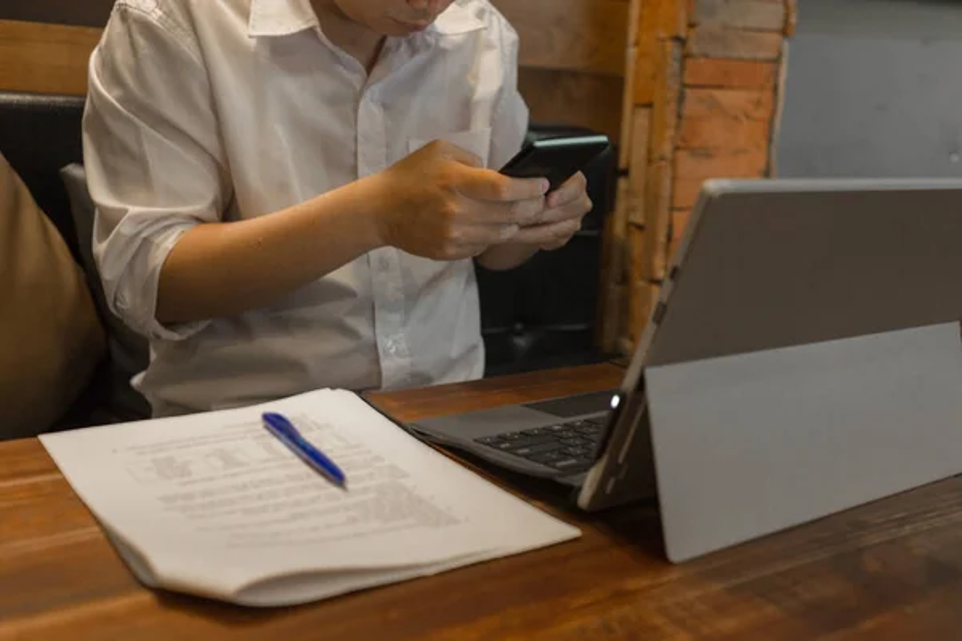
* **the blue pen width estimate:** 1.1 cm.
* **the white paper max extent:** 32.6 cm.
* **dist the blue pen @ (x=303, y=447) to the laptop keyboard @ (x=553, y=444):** 17.8 cm.
